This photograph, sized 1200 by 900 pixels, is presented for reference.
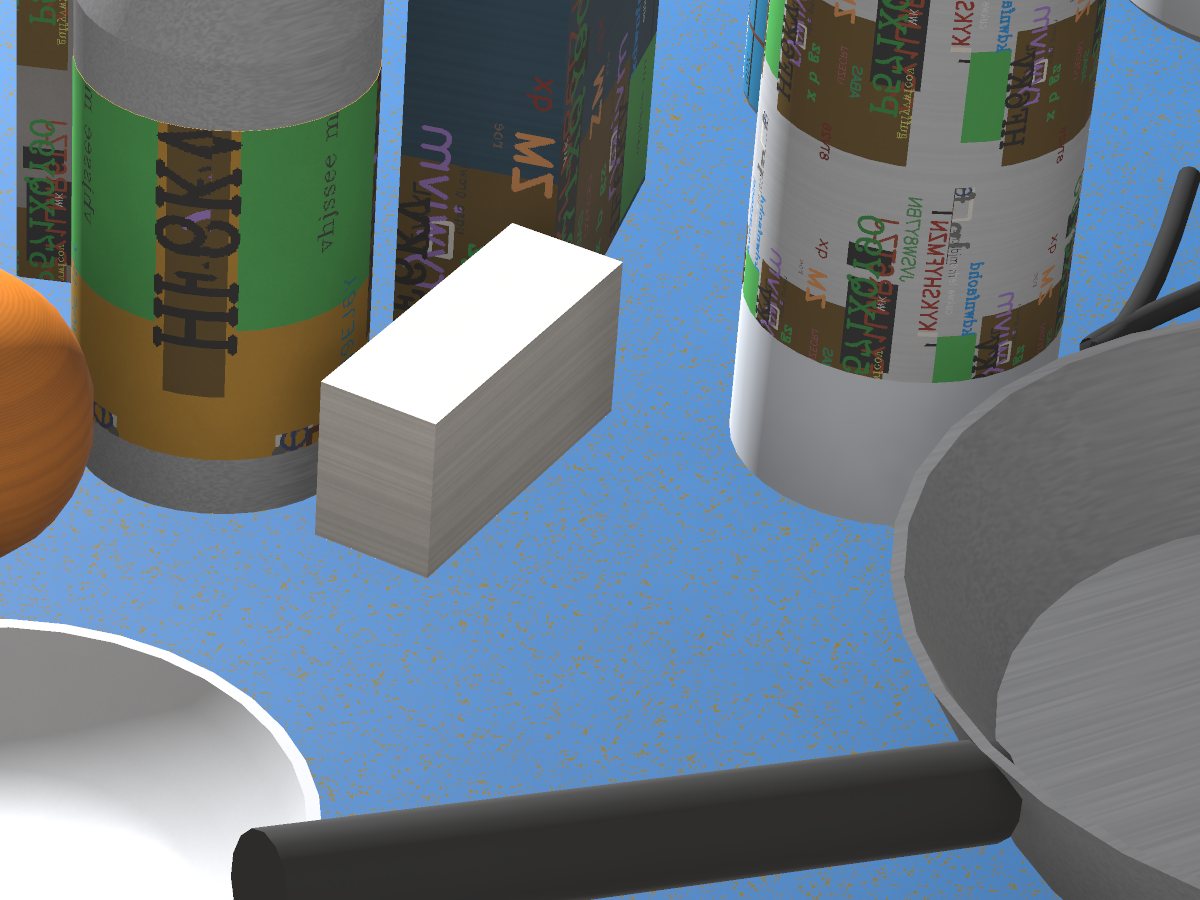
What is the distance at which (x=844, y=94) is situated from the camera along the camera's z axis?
113.3 centimetres

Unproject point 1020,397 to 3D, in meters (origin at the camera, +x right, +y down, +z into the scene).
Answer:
(0.096, -0.012, 1.159)

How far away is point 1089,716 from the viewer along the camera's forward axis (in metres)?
1.125

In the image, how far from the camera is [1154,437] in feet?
3.878

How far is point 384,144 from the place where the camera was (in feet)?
4.334

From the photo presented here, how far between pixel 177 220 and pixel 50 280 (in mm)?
129

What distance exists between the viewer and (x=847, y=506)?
3.901 feet

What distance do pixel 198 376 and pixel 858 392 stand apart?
0.496ft

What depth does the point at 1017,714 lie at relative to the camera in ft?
3.688

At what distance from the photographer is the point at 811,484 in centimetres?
119.0

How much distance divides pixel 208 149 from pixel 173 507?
97 millimetres

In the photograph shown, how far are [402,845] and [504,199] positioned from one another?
0.282m

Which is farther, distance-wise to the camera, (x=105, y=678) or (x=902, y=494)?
(x=902, y=494)

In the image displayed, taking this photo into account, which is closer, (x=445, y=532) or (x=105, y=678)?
(x=105, y=678)

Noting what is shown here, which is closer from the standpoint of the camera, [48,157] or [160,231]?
[160,231]

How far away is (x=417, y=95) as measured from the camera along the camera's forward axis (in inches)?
47.41

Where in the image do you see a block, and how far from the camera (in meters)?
(466, 399), 1.147 meters

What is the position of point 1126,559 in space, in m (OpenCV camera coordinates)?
(0.122, 0.025, 1.177)
